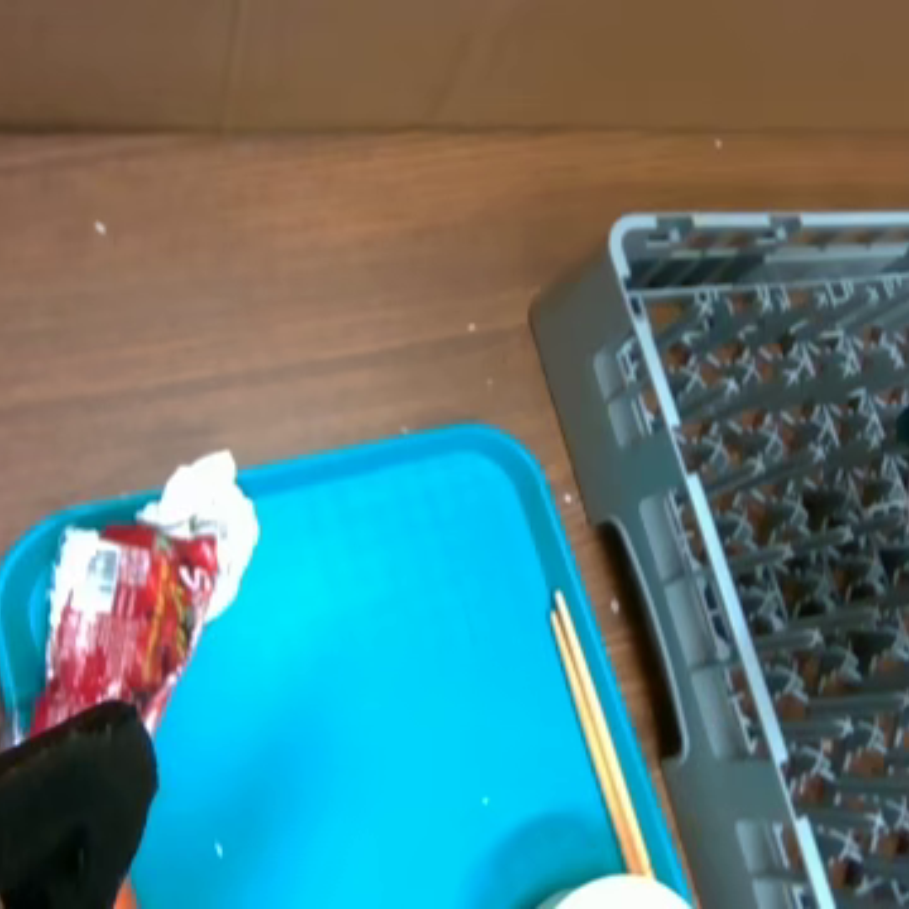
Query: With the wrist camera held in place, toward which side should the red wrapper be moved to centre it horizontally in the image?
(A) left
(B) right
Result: B
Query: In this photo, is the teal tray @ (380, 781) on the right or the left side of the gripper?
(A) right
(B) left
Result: B
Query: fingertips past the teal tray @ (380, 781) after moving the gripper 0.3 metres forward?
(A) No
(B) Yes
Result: B
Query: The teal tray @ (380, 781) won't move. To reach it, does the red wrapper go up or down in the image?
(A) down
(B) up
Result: A
